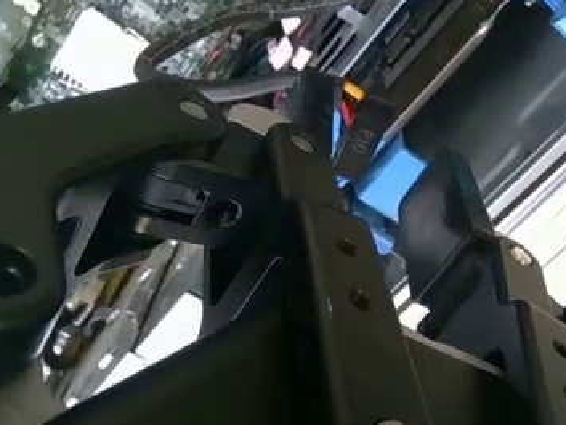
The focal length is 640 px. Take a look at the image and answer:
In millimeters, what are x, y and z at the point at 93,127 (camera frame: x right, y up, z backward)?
(-28, 13, -99)

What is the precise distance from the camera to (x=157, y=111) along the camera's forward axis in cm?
10.9

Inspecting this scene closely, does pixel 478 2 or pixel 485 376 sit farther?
pixel 478 2

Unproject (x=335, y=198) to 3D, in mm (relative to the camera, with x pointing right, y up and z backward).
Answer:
(9, 3, -110)

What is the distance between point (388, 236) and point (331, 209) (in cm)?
14.6

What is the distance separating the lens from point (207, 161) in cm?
11.3

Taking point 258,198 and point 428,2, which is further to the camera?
point 428,2

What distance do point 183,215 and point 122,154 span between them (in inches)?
0.77

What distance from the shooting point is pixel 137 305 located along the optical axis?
12.89 inches

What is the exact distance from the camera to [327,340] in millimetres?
78

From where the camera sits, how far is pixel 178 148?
0.351 ft

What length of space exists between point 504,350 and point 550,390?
0.048ft

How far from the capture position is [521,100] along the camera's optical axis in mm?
249

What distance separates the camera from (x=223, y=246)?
11.8cm

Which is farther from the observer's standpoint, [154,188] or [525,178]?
[525,178]

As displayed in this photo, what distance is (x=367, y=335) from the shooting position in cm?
8.1

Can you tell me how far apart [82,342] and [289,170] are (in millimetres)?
338

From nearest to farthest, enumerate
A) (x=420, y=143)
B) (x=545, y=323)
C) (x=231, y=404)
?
(x=231, y=404) → (x=545, y=323) → (x=420, y=143)

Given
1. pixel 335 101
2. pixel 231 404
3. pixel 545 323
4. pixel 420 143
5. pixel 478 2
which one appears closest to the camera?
pixel 231 404

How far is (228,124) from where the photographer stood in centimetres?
11.8

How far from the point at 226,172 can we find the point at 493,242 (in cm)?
5.4

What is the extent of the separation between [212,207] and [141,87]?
2.4 centimetres

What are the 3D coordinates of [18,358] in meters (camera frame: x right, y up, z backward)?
(-0.029, -0.016, -0.075)
